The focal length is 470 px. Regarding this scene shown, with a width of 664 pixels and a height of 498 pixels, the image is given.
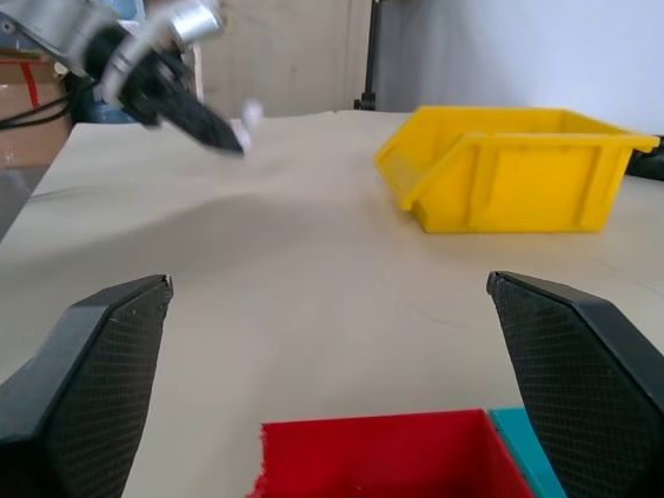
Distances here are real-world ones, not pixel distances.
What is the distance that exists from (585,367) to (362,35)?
49.08 inches

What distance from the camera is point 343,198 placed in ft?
1.43

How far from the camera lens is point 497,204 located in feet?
1.18

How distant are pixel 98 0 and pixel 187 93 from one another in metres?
0.09

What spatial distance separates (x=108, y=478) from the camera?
0.218ft

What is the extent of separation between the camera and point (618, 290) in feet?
0.99

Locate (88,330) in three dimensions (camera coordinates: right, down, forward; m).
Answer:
(-0.036, 0.012, 0.066)

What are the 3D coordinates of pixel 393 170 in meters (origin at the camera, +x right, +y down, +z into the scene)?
(0.053, -0.068, 0.407)

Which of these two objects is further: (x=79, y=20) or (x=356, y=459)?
(x=79, y=20)

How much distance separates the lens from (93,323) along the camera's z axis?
6.8cm

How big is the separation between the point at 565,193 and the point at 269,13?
0.91 m

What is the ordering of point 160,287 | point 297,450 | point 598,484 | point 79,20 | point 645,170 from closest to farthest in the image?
1. point 598,484
2. point 160,287
3. point 297,450
4. point 79,20
5. point 645,170

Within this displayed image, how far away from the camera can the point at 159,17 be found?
12.97 inches

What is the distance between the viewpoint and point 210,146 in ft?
1.27

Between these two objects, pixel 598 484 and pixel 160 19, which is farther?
pixel 160 19

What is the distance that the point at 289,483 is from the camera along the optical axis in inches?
5.71

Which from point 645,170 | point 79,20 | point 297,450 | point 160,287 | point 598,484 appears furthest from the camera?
point 645,170

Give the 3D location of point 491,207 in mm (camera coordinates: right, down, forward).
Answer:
(121, -31, 361)

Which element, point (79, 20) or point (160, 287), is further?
point (79, 20)

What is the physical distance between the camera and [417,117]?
43.6 cm

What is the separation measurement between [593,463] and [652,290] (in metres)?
0.29

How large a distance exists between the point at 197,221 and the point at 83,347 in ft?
1.01

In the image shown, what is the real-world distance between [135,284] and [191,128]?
0.31m
